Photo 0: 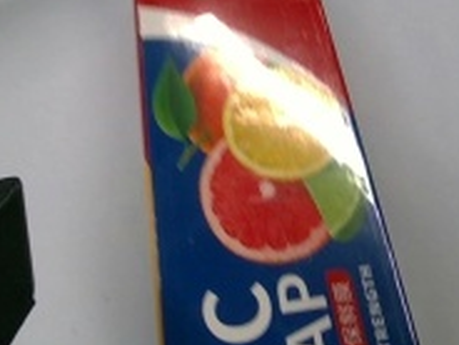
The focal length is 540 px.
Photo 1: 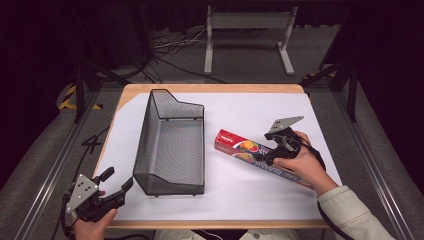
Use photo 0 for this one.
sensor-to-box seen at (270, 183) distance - 12.4 centimetres
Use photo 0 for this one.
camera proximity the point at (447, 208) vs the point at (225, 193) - The point at (225, 193)
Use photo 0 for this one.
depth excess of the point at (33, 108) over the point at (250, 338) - 9.5 centimetres
